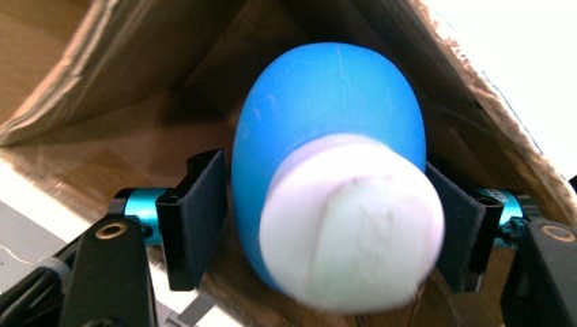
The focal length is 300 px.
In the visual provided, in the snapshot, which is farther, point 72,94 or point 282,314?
point 282,314

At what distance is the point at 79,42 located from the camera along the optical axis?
0.07 m

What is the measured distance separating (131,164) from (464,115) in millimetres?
113

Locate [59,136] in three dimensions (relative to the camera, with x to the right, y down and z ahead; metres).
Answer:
(-0.069, -0.008, 0.088)

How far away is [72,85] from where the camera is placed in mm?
72

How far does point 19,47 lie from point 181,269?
0.11 metres

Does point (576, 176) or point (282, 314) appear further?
point (576, 176)

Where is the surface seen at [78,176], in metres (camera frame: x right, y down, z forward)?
(-0.061, 0.004, 0.085)

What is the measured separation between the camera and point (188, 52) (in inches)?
6.39

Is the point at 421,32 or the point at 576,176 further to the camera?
the point at 576,176

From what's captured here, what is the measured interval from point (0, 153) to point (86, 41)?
36 mm

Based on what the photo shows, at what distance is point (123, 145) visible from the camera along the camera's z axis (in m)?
0.11

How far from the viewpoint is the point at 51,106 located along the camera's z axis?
0.07 metres

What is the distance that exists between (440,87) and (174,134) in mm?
122

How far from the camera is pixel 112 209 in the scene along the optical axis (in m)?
0.07

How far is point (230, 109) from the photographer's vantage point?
0.767ft

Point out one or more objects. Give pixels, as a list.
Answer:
- white cap [350, 218]

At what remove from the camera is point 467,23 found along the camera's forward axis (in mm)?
222
